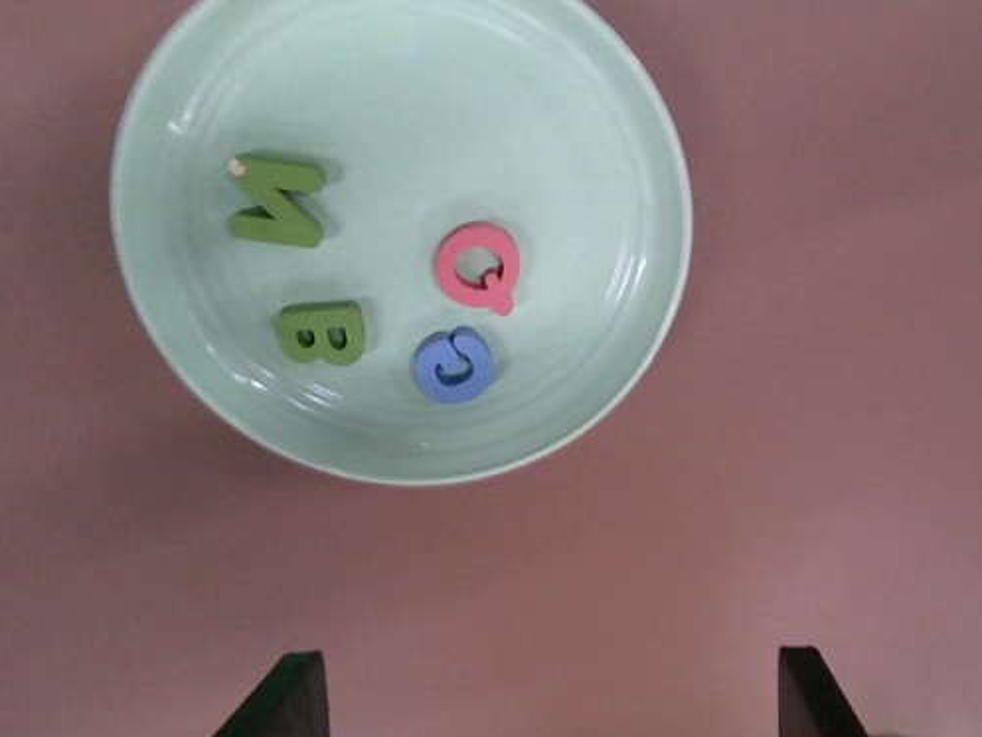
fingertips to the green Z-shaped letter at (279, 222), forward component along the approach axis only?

12.3 cm.

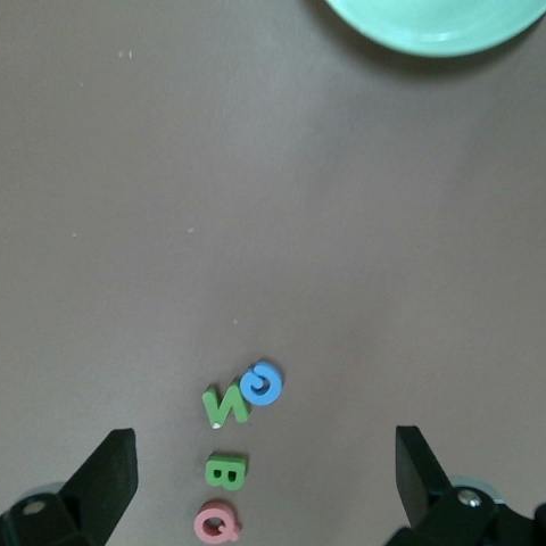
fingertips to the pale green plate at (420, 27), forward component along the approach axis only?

16.3 cm.

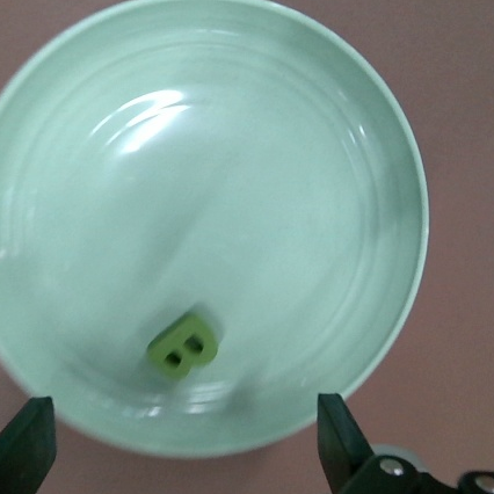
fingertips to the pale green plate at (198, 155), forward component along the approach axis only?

5.2 cm.

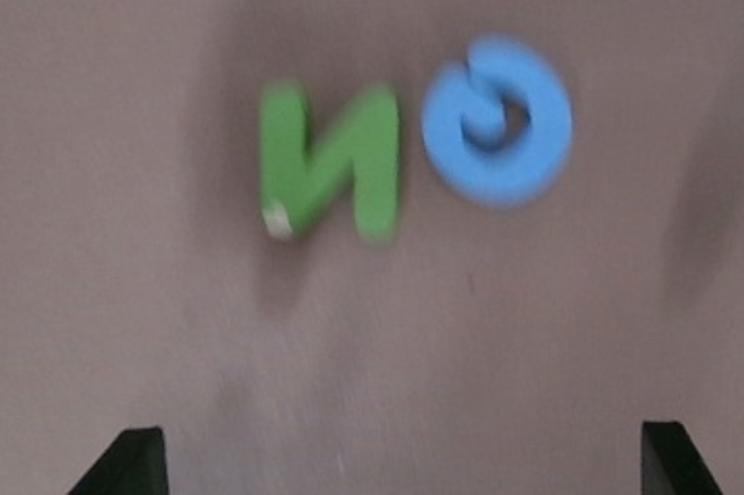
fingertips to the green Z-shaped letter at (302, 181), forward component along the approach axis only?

1.8 cm.

